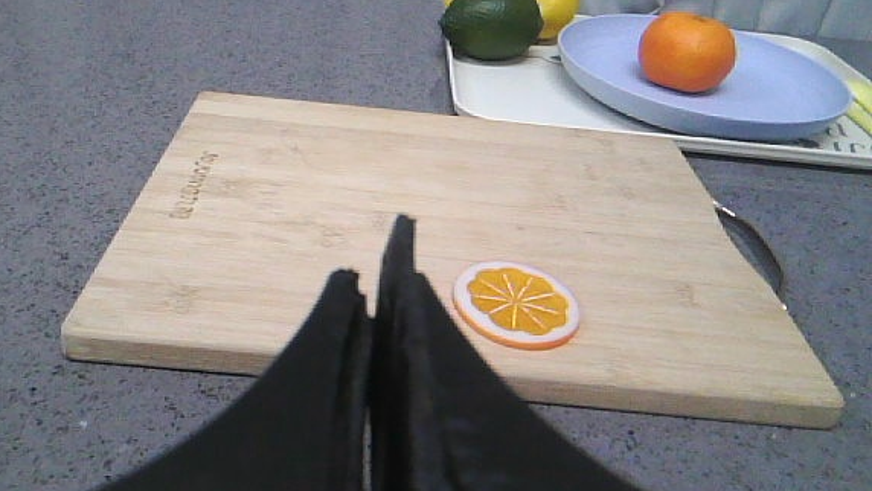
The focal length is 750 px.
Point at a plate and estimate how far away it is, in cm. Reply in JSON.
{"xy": [778, 96], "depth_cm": 64.1}
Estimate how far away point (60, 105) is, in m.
0.516
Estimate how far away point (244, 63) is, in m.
0.612
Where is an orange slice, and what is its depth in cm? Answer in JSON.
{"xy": [511, 302], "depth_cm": 34.4}
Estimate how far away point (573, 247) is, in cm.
39.5
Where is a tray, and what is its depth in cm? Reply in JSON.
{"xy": [525, 90], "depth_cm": 61.4}
